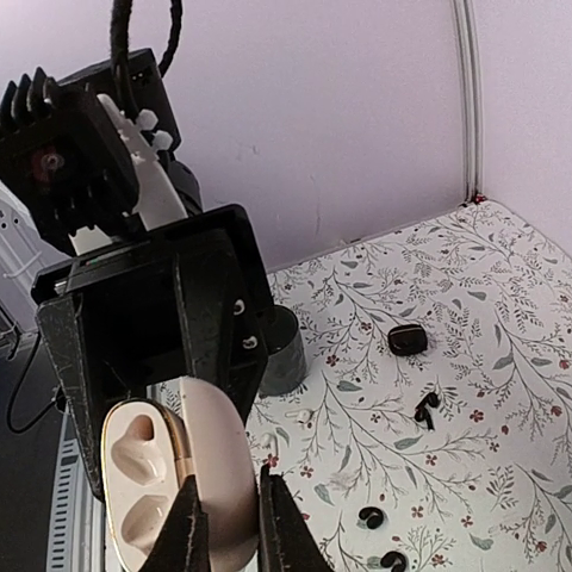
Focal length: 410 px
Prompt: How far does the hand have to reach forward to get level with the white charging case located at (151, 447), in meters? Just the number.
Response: 0.011

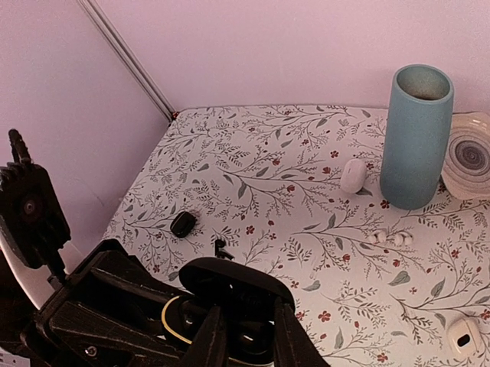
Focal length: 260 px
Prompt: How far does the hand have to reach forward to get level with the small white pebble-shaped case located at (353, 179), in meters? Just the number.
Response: 0.308

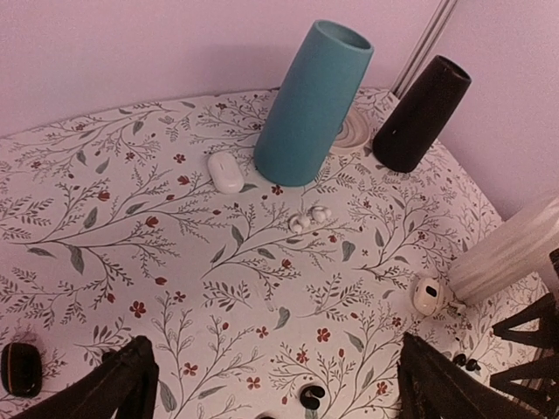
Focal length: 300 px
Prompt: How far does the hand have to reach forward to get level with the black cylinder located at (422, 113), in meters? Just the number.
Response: 0.378

